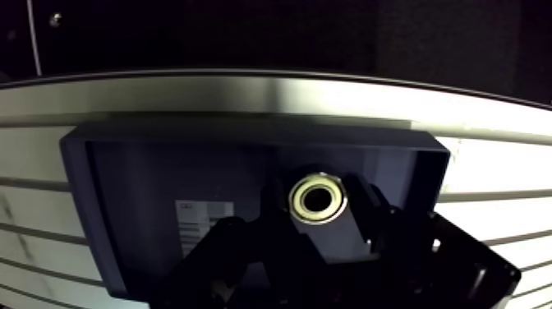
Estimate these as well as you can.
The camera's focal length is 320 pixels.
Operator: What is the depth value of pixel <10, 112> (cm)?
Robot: 16.7
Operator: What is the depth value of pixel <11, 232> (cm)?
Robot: 21.4
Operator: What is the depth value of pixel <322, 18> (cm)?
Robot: 14.9
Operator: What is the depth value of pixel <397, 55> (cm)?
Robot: 15.7
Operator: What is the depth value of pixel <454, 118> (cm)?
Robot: 17.2
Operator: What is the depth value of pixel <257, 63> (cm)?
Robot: 16.0
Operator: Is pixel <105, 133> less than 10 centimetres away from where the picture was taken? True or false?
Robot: false
